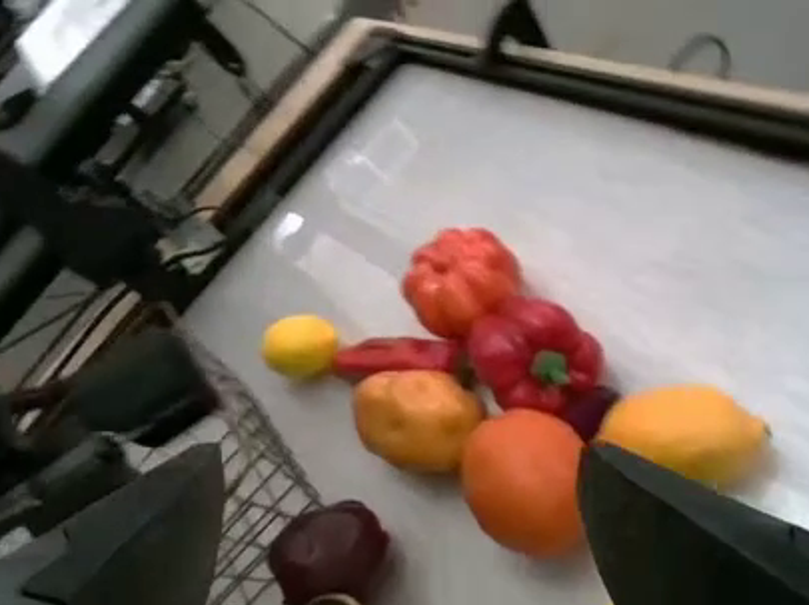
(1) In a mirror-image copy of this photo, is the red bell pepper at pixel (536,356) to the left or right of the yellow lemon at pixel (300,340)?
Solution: left
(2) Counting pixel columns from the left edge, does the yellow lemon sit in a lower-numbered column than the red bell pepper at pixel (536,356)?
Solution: yes
